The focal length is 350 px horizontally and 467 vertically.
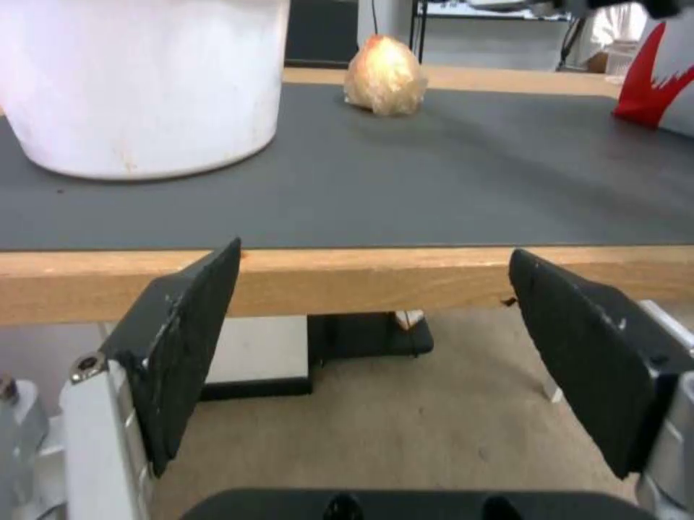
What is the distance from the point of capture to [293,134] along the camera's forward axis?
344 mm

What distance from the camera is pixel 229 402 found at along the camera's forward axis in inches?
43.61

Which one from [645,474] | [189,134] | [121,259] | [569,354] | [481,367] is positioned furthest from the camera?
[481,367]

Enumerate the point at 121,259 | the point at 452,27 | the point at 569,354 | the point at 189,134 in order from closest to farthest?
1. the point at 569,354
2. the point at 121,259
3. the point at 189,134
4. the point at 452,27

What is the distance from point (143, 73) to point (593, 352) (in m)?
0.248

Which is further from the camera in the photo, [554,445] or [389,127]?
[554,445]

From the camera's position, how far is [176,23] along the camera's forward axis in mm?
207

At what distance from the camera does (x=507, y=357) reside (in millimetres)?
1330

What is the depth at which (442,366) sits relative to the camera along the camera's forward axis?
1.266 metres

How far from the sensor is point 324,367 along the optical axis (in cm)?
123.2

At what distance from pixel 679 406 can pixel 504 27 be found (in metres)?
3.437

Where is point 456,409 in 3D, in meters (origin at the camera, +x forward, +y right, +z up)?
(1.138, 0.359, -0.356)

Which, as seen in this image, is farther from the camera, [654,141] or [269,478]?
[269,478]

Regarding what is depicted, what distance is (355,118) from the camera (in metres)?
0.395

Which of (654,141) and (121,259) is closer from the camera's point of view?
(121,259)

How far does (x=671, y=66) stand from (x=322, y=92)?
0.418 metres

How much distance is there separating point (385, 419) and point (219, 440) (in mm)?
499

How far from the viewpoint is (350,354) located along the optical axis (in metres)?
1.251

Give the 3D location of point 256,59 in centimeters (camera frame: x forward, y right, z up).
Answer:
(25.7, -6.6, 11.3)

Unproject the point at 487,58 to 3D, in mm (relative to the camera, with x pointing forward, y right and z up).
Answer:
(2986, 1212, 1318)

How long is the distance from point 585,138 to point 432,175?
9.26 inches

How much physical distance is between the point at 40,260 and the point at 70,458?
0.171 m

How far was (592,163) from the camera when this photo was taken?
0.329 metres
